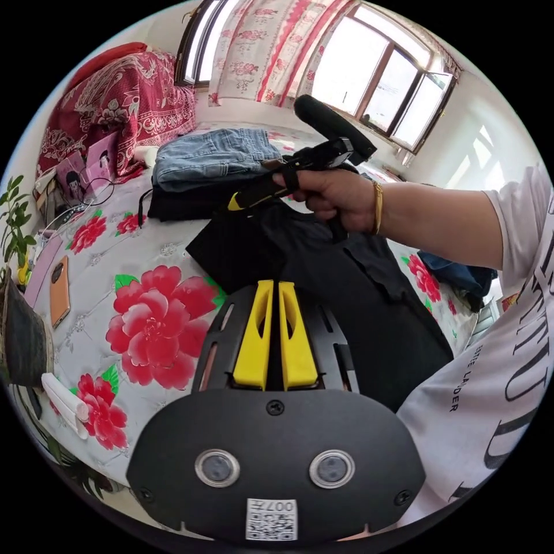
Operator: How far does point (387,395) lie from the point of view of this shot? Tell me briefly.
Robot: In camera coordinates, point (387,395) has a depth of 24 centimetres.
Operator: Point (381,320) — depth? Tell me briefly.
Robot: Point (381,320) is at a depth of 34 centimetres.
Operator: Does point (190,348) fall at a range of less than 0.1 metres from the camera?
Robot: No
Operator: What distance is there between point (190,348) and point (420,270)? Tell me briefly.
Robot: Between point (190,348) and point (420,270), the distance is 80 centimetres.
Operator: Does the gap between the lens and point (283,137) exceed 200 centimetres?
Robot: No
